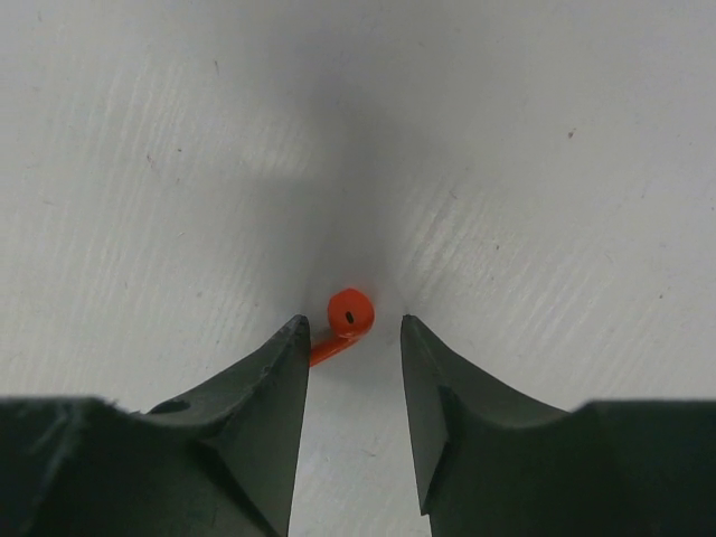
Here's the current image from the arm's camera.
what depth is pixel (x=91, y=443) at approximately 0.033 metres
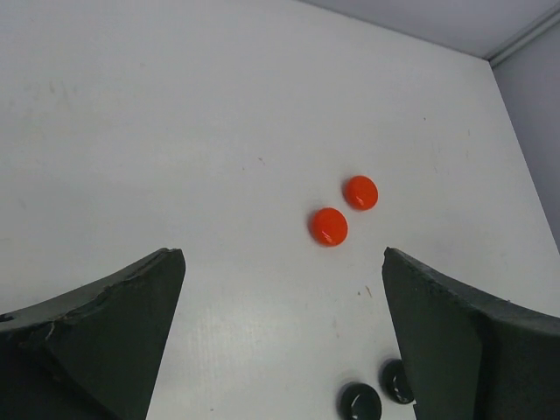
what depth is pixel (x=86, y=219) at approximately 0.324 metres
